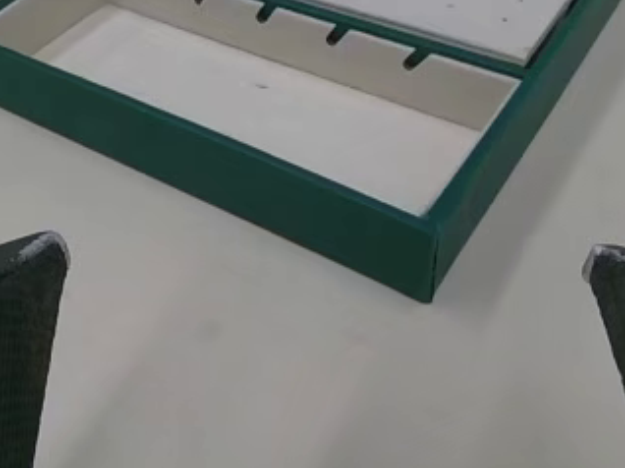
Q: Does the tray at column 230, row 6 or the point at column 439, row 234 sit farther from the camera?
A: the tray at column 230, row 6
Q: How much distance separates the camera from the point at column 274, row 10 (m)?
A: around 0.205 meters
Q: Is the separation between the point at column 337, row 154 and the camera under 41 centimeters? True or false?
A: true
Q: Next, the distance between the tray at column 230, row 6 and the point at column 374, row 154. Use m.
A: around 0.062 meters
